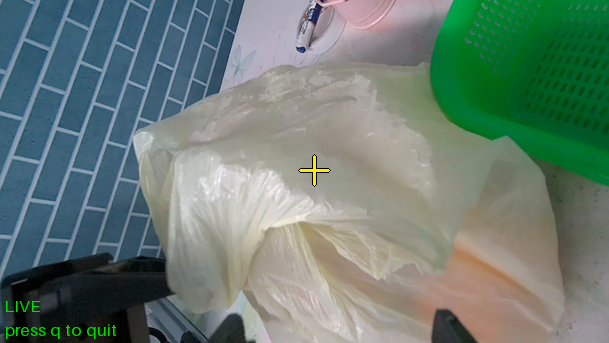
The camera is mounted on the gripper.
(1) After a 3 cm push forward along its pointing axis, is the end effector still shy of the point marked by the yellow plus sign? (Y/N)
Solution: Y
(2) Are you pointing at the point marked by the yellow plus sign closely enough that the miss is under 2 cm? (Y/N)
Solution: Y
